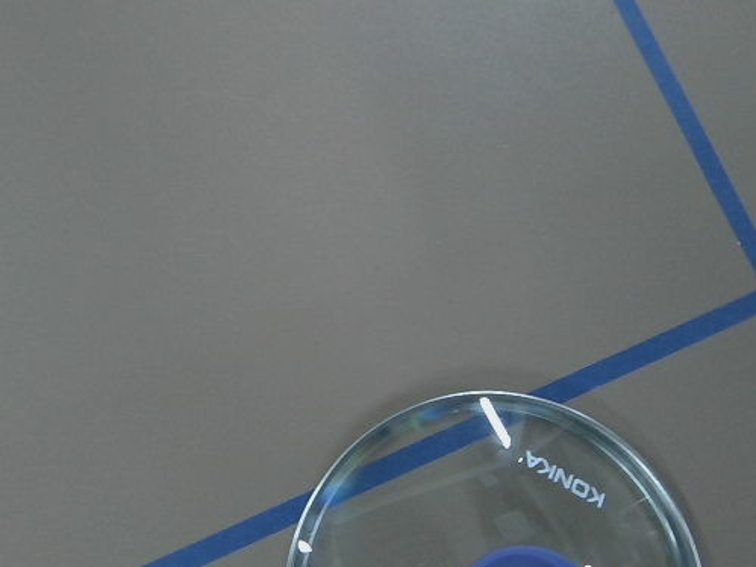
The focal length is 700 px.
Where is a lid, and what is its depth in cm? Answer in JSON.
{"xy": [488, 520], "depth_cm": 30.3}
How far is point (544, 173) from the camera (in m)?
0.33
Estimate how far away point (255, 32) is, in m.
0.34
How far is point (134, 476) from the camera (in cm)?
30.3
